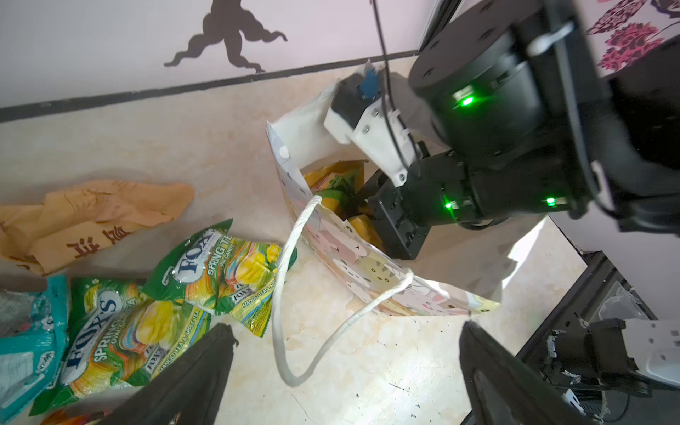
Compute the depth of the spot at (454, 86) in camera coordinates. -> 11.2 centimetres
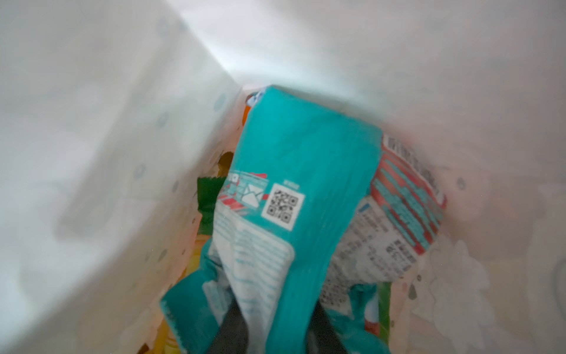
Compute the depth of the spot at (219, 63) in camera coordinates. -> 7.0 centimetres
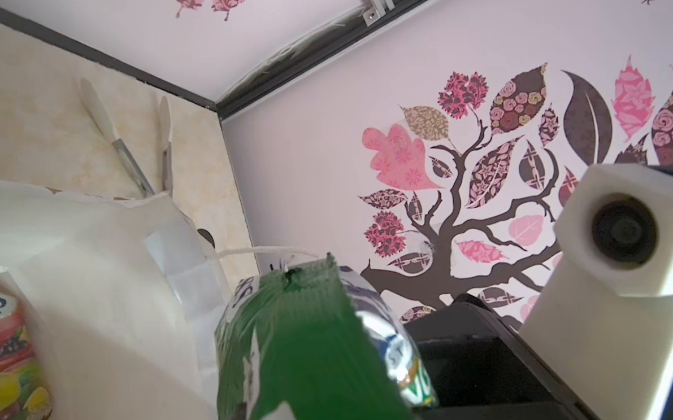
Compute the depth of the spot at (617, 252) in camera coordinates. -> 13.0 centimetres
